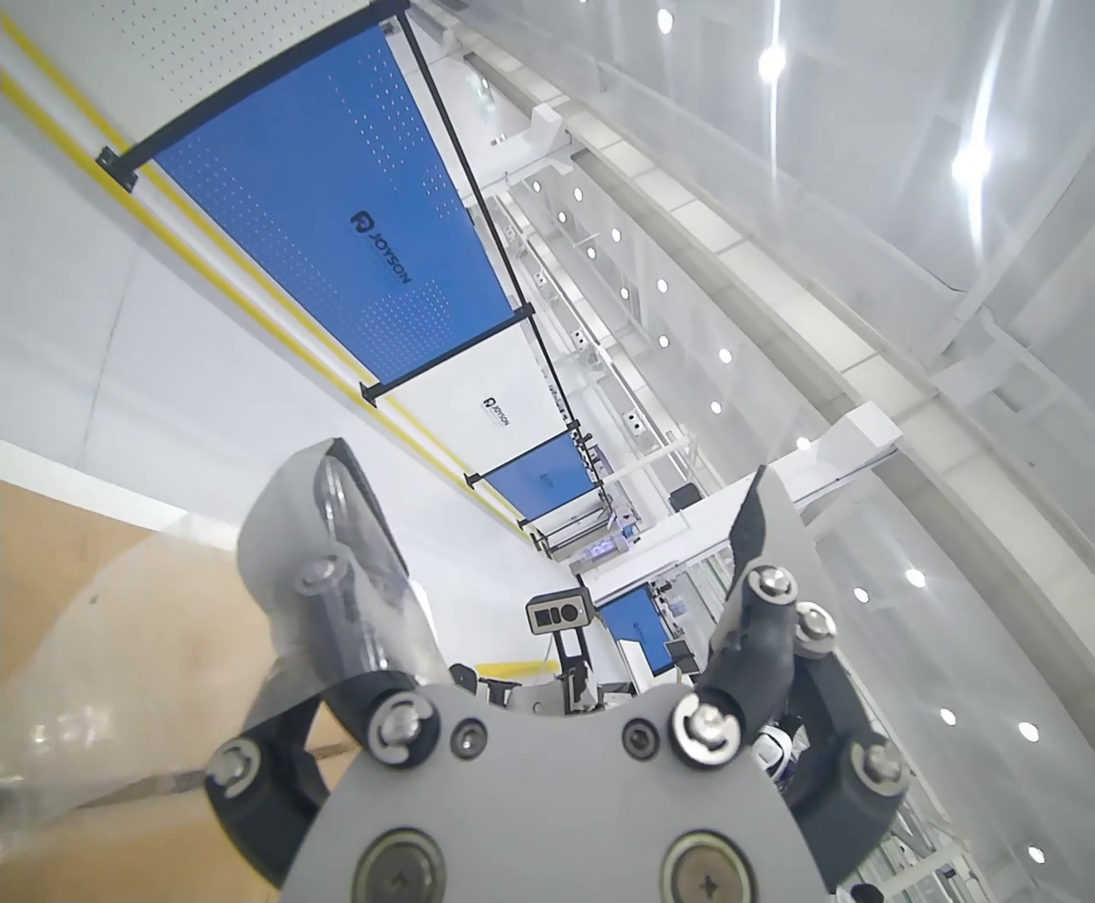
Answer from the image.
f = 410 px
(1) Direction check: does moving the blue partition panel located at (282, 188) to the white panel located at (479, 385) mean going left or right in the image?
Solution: right
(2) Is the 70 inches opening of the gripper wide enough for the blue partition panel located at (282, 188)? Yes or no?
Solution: yes
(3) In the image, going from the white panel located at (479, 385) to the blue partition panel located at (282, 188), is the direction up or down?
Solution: up
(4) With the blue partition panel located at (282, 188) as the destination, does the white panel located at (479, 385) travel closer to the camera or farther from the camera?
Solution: closer
